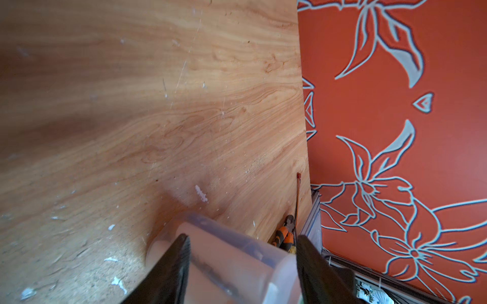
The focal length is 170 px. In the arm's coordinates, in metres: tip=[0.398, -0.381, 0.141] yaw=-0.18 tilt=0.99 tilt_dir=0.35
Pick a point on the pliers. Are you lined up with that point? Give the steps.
Pliers: at (284, 237)
Going straight down, the gripper lands at: (150, 200)
Offset right in the image ≈ 0.265 m
Offset up in the image ≈ -0.141 m
Image right, in the arm's axes = (cos(yaw), sin(yaw)) = (cos(-0.18), sin(-0.18)) = (0.984, -0.179)
Image up, in the arm's axes = (-sin(yaw), cos(yaw)) = (0.179, 0.984)
Move = offset right × image right + offset up × image up = 0.265 × (0.984, -0.179) + (-0.141) × (0.179, 0.984) = (0.236, -0.186) m
Goal = tip + move = (0.398, -0.381) + (0.236, -0.186) = (0.634, -0.567) m
Distance to move = √(0.236² + (-0.186)²) = 0.300 m
Lined up (within 0.02 m)? 0.300 ≥ 0.02, so no
